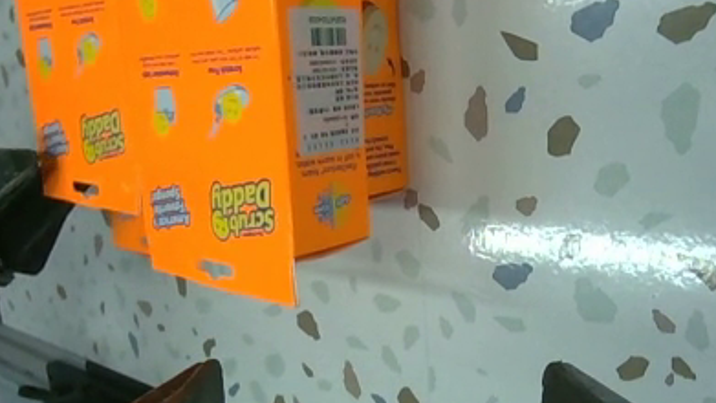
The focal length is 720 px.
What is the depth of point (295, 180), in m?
0.250
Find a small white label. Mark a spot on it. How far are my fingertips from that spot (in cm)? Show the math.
Where the fingertips would meet: pixel (381, 378), depth ≈ 14.9 cm
Small white label: pixel (326, 55), depth ≈ 25.0 cm
Ahead = object depth − fingertip depth = 25.0 − 14.9 = 10.1 cm
Right of the fingertips ≈ -2.0 cm
Down from the fingertips ≈ -10.0 cm
Distance = √(ahead² + right² + down²) = √(10.1² + (-2.0)² + (-10.0)²) = 14.4 cm
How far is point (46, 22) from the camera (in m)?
0.340
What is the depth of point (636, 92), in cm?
24.5
